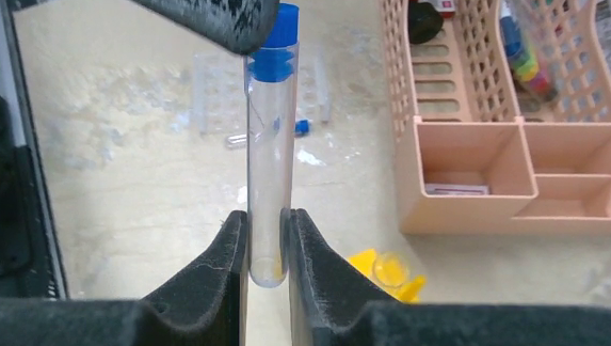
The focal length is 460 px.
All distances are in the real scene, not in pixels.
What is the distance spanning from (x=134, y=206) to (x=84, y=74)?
17.6 cm

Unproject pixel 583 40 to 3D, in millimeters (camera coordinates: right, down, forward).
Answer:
(245, -117, 422)

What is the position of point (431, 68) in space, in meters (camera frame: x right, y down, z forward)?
(0.132, -0.110, 0.500)

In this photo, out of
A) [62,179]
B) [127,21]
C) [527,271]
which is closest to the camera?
[527,271]

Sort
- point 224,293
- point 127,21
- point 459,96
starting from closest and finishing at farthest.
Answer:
point 224,293 < point 459,96 < point 127,21

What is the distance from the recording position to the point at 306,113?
0.475 m

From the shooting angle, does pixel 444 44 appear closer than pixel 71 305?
No

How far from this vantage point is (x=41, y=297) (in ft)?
1.284

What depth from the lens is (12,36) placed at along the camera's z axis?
1.747ft

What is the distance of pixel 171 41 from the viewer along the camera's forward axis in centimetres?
51.6

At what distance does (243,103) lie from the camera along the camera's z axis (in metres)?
0.480

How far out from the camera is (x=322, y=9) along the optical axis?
0.536 meters

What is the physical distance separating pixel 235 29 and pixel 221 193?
14.33 inches

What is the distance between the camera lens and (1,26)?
51.9cm

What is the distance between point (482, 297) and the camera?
15.81 inches

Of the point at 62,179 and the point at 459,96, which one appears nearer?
the point at 62,179

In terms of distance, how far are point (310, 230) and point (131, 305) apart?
89 mm

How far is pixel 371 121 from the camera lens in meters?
0.473

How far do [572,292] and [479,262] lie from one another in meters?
0.078

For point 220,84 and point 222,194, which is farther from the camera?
point 220,84

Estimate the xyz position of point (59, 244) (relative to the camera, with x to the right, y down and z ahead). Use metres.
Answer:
(-0.231, 0.066, 0.417)

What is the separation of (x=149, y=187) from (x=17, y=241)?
12.7 centimetres
